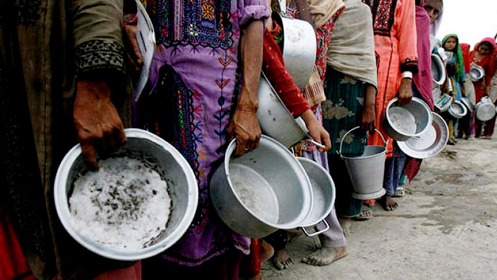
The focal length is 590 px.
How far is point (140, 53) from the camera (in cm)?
138.3
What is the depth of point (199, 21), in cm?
148.4
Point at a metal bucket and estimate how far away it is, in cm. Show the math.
Position in the image: (366, 170)
Opposite edges: (358, 126), (368, 198)
Apparent size = sqrt((368 - 358)^2 + (198 - 126)^2) = 73 px
Real size: about 29.6 cm
Depth = focal length * real size / apparent size = 590 * 29.6 / 73 = 239.2 cm
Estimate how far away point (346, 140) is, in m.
2.482
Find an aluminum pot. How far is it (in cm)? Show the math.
Position in the image: (166, 170)
Opposite edges: (54, 200), (196, 185)
Apparent size = sqrt((196 - 54)^2 + (200 - 185)^2) = 143 px
Real size: about 32.1 cm
Depth = focal length * real size / apparent size = 590 * 32.1 / 143 = 132.4 cm
